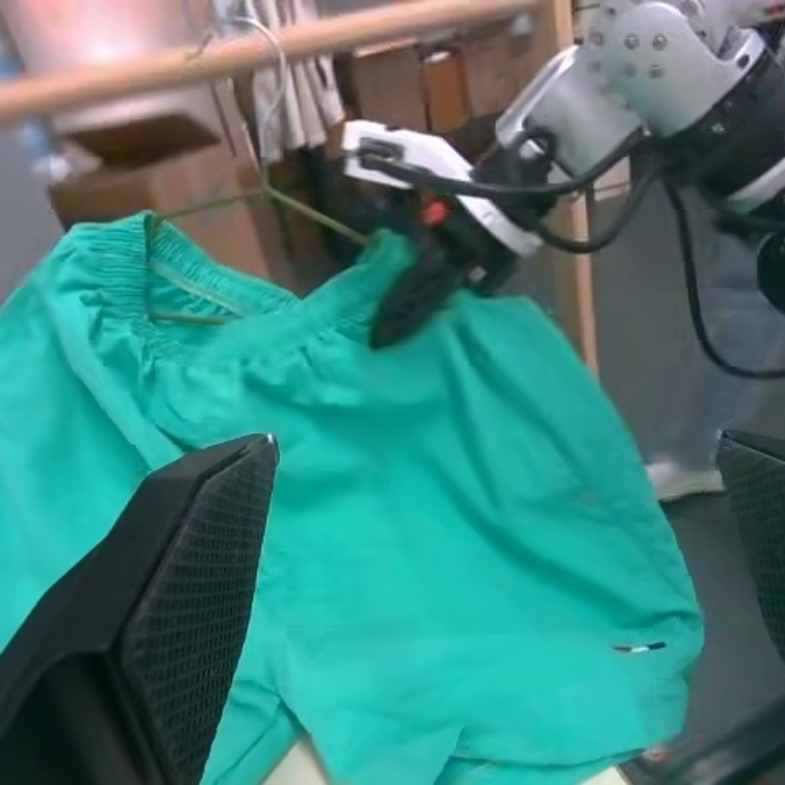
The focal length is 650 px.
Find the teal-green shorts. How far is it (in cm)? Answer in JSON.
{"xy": [470, 555], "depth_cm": 35.6}
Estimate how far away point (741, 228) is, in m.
0.34
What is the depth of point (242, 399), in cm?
34.7
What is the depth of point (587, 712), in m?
0.28
